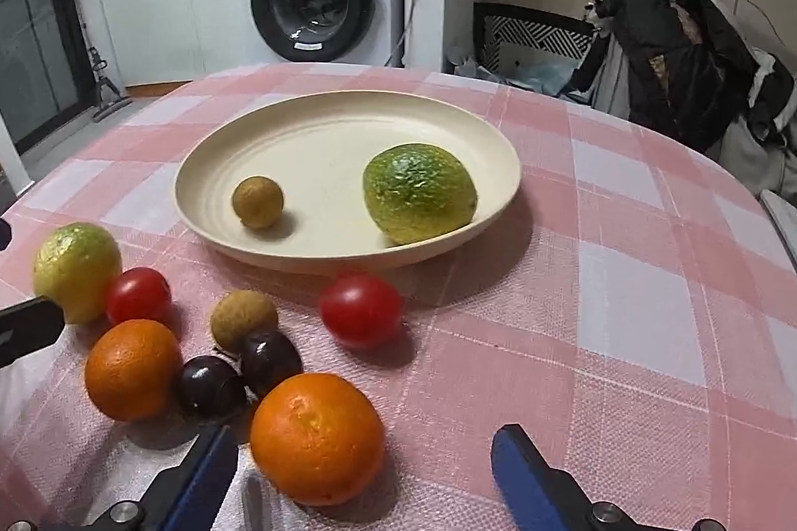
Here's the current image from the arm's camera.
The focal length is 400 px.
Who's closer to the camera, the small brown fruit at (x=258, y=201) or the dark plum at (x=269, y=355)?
the dark plum

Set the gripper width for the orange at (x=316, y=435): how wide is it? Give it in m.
0.040 meters

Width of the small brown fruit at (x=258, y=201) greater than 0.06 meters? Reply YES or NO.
NO

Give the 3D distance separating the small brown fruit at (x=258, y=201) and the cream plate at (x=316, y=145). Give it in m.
0.108 meters

